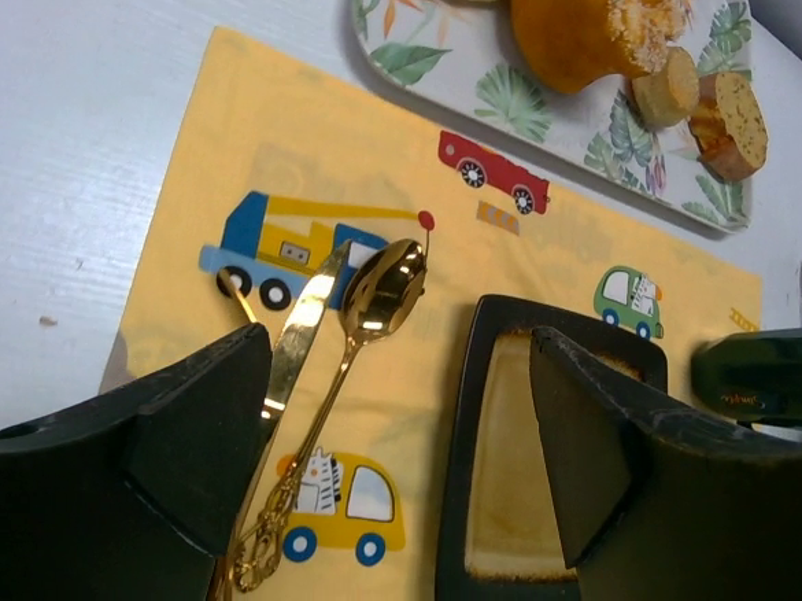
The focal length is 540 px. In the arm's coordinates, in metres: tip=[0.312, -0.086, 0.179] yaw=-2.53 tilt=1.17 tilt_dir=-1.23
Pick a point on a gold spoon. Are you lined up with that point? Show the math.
Gold spoon: pixel (383, 291)
Where the gripper would land, going straight down: (241, 362)
Error right in the picture ~ 0.069 m
Error up in the picture ~ 0.041 m
Picture right, in the arm's axes = (cos(yaw), sin(yaw)) = (cos(-2.53), sin(-2.53)) = (-0.819, -0.574)
Picture up, in the arm's axes = (-sin(yaw), cos(yaw)) = (0.574, -0.819)
Move = error right * picture right + error up * picture up = 0.069 * (-0.819, -0.574) + 0.041 * (0.574, -0.819) = (-0.033, -0.073) m
Goal = tip + move = (0.312, -0.086) + (-0.033, -0.073) = (0.279, -0.159) m
Length of the move = sqrt((-0.033)**2 + (-0.073)**2) = 0.080 m
Lined up (within 0.02 m)? 0.080 >= 0.02, so no
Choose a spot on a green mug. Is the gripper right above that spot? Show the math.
Green mug: pixel (791, 378)
Where the gripper would land, going straight down: (241, 362)
Error right in the picture ~ 0.383 m
Error up in the picture ~ -0.004 m
Picture right, in the arm's axes = (cos(yaw), sin(yaw)) = (cos(-2.53), sin(-2.53)) = (-0.819, -0.574)
Picture up, in the arm's axes = (-sin(yaw), cos(yaw)) = (0.574, -0.819)
Move = error right * picture right + error up * picture up = 0.383 * (-0.819, -0.574) + (-0.004) * (0.574, -0.819) = (-0.316, -0.217) m
Goal = tip + move = (0.312, -0.086) + (-0.316, -0.217) = (-0.004, -0.303) m
Length of the move = sqrt((-0.316)**2 + (-0.217)**2) = 0.383 m
Lined up (within 0.02 m)? 0.383 >= 0.02, so no
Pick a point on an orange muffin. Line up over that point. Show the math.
Orange muffin: pixel (597, 11)
Where the gripper would land, going straight down: (241, 362)
Error right in the picture ~ 0.179 m
Error up in the picture ~ 0.222 m
Picture right, in the arm's axes = (cos(yaw), sin(yaw)) = (cos(-2.53), sin(-2.53)) = (-0.819, -0.574)
Picture up, in the arm's axes = (-sin(yaw), cos(yaw)) = (0.574, -0.819)
Move = error right * picture right + error up * picture up = 0.179 * (-0.819, -0.574) + 0.222 * (0.574, -0.819) = (-0.019, -0.285) m
Goal = tip + move = (0.312, -0.086) + (-0.019, -0.285) = (0.293, -0.371) m
Length of the move = sqrt((-0.019)**2 + (-0.285)**2) = 0.286 m
Lined up already (within 0.02 m)? 0.286 >= 0.02, so no
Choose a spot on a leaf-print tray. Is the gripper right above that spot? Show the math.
Leaf-print tray: pixel (444, 48)
Where the gripper would land, going straight down: (241, 362)
Error right in the picture ~ 0.120 m
Error up in the picture ~ 0.221 m
Picture right, in the arm's axes = (cos(yaw), sin(yaw)) = (cos(-2.53), sin(-2.53)) = (-0.819, -0.574)
Picture up, in the arm's axes = (-sin(yaw), cos(yaw)) = (0.574, -0.819)
Move = error right * picture right + error up * picture up = 0.120 * (-0.819, -0.574) + 0.221 * (0.574, -0.819) = (0.029, -0.250) m
Goal = tip + move = (0.312, -0.086) + (0.029, -0.250) = (0.341, -0.336) m
Length of the move = sqrt(0.029**2 + (-0.250)**2) = 0.252 m
Lined up (within 0.02 m)? 0.252 >= 0.02, so no
